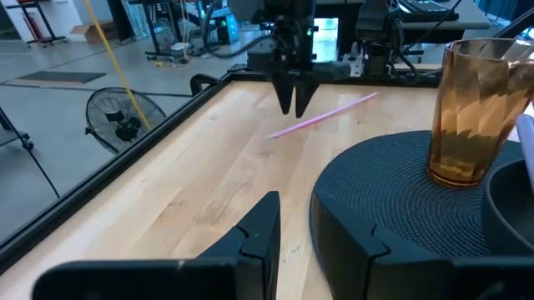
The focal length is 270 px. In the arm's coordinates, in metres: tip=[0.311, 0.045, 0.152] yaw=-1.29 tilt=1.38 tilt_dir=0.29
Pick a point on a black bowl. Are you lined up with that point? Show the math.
Black bowl: at (509, 196)
Going straight down, the gripper lands: below the picture
Error right in the picture: about 0.209 m
Error up in the picture: about 0.110 m
Picture right, in the arm's axes = (cos(yaw), sin(yaw)) = (cos(-1.29), sin(-1.29)) = (0.277, -0.961)
Picture up, in the arm's axes = (-sin(yaw), cos(yaw)) = (0.961, 0.277)
Move = error right * picture right + error up * picture up = 0.209 * (0.277, -0.961) + 0.110 * (0.961, 0.277) = (0.164, -0.170) m
Target = tip + move = (0.311, 0.045) + (0.164, -0.170) = (0.475, -0.125) m
Length of the move = sqrt(0.164^2 + (-0.170)^2) = 0.236 m
Lined up (within 0.02 m)? 0.236 >= 0.02, so no
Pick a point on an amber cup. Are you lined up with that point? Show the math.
Amber cup: at (486, 86)
Going straight down, the gripper lands: below the picture
Error right in the picture: about 0.201 m
Error up in the picture: about 0.174 m
Picture right, in the arm's axes = (cos(yaw), sin(yaw)) = (cos(-1.29), sin(-1.29)) = (0.277, -0.961)
Picture up, in the arm's axes = (-sin(yaw), cos(yaw)) = (0.961, 0.277)
Move = error right * picture right + error up * picture up = 0.201 * (0.277, -0.961) + 0.174 * (0.961, 0.277) = (0.223, -0.145) m
Target = tip + move = (0.311, 0.045) + (0.223, -0.145) = (0.534, -0.100) m
Length of the move = sqrt(0.223^2 + (-0.145)^2) = 0.266 m
Lined up (within 0.02 m)? 0.266 >= 0.02, so no
